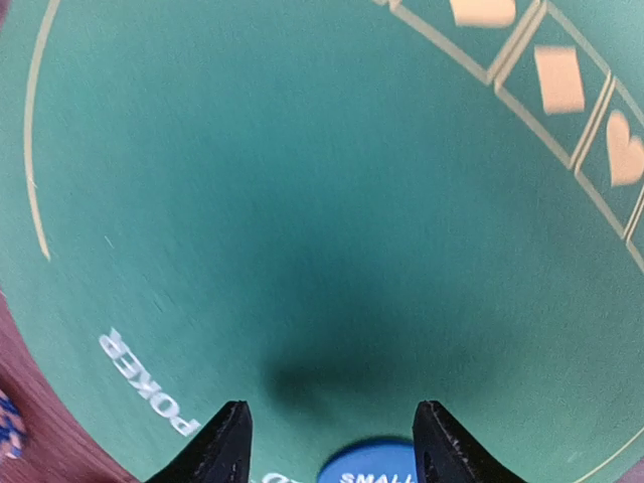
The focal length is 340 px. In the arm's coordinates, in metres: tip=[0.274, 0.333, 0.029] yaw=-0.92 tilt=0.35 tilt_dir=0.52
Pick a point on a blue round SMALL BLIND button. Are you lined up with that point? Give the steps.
Blue round SMALL BLIND button: pixel (374, 462)
Going straight down, the gripper lands at: (330, 397)
Error right in the picture ≈ 0.016 m
Error up in the picture ≈ -0.031 m
Picture right, in the arm's axes = (cos(yaw), sin(yaw)) = (cos(-0.92), sin(-0.92)) = (0.606, -0.796)
Picture up, in the arm's axes = (-sin(yaw), cos(yaw)) = (0.796, 0.606)
Move = error right × picture right + error up × picture up = 0.016 × (0.606, -0.796) + (-0.031) × (0.796, 0.606) = (-0.015, -0.032) m
New position = tip + move = (0.274, 0.333) + (-0.015, -0.032) = (0.259, 0.301) m
Distance to move = √((-0.015)² + (-0.032)²) = 0.035 m
Lined up (within 0.02 m)? 0.035 ≥ 0.02, so no
